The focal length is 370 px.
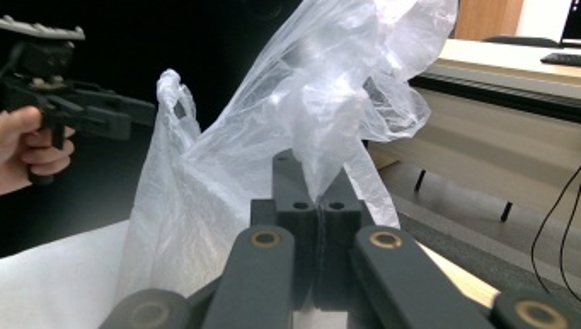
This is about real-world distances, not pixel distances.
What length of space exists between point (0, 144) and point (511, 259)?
1.69 m

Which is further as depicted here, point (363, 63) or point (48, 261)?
point (48, 261)

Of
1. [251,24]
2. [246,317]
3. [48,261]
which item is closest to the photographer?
[246,317]

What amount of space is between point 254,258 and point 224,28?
4.760ft

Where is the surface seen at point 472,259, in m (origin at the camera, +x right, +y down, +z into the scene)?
(0.724, 0.380, 1.519)

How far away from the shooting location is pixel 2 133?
328 mm

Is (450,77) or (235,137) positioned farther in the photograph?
(450,77)

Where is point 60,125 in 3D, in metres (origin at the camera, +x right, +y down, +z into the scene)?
(-0.225, -0.038, 0.347)

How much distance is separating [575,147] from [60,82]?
1.46m

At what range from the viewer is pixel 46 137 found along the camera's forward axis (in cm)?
36.0

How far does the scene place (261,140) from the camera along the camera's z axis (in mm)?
132

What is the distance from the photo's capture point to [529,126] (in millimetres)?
1339

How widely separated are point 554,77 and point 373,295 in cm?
145.7

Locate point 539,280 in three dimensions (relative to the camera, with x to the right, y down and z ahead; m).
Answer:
(0.914, 0.426, 1.417)

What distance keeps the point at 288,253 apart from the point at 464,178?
5.531 ft

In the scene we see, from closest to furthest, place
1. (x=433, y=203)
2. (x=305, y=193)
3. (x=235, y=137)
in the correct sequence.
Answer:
(x=305, y=193)
(x=235, y=137)
(x=433, y=203)

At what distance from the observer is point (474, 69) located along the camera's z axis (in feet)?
4.49

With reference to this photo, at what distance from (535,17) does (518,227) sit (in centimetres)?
220.4

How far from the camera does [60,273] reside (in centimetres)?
47.5

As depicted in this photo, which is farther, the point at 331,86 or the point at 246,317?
the point at 331,86

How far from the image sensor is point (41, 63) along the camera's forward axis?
35.2 cm

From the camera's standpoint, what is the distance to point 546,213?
1.38 meters

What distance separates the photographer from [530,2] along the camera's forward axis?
3027 millimetres
